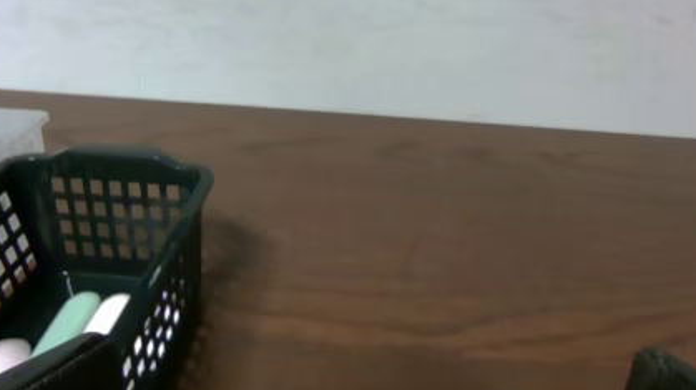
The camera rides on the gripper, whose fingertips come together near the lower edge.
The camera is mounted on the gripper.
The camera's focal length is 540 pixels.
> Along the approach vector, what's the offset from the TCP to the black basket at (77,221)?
23.0 centimetres
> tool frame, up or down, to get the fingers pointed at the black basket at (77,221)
down
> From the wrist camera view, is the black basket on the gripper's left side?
yes
